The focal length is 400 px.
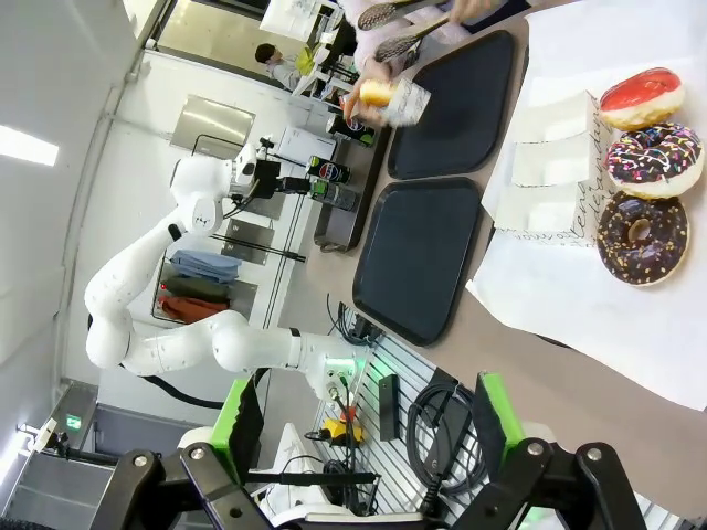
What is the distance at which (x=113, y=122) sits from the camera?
3.767 meters

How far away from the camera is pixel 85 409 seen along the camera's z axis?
3.803 metres

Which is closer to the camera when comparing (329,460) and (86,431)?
(329,460)

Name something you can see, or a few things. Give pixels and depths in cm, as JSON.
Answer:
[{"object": "donuts", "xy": [652, 155], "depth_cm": 24.5}]

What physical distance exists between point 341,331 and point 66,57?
3509 mm

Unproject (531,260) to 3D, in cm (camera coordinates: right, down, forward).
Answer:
(20.2, -1.5, 42.6)

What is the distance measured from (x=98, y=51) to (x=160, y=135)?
1.261m

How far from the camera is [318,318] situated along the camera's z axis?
3602 millimetres

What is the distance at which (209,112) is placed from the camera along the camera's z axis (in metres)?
4.123

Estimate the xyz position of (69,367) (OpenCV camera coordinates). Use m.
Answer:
(-3.540, 1.169, 3.974)

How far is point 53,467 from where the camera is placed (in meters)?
2.982

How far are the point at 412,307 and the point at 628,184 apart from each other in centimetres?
42.5

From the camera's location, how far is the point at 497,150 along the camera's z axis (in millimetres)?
538

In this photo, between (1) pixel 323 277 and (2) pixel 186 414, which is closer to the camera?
(1) pixel 323 277

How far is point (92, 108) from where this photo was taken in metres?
3.305

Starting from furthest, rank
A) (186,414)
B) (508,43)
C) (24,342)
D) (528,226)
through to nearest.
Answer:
(186,414) → (24,342) → (508,43) → (528,226)

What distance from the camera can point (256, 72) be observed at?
4181 millimetres

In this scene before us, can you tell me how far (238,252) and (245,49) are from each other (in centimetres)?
242.6
